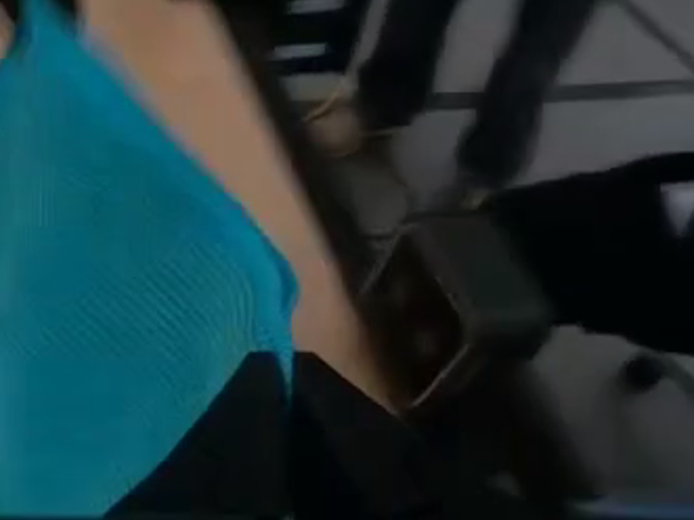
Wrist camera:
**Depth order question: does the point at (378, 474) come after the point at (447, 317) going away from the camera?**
no

